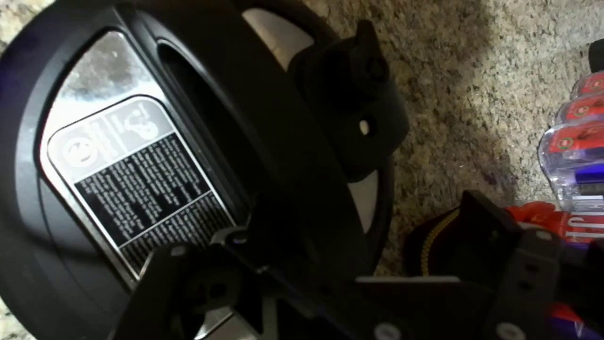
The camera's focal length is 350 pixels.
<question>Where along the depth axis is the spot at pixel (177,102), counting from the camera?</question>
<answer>5.1 in</answer>
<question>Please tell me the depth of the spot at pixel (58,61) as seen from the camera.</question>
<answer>5.0 in</answer>
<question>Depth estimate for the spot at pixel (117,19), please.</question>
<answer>4.9 in</answer>
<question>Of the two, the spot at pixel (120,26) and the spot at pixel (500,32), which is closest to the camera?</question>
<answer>the spot at pixel (120,26)</answer>
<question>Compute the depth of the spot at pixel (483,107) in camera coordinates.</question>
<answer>14.1 in</answer>
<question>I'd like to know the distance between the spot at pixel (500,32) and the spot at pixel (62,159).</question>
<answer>17.1 in</answer>
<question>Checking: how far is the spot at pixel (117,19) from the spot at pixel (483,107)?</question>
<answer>13.6 in</answer>
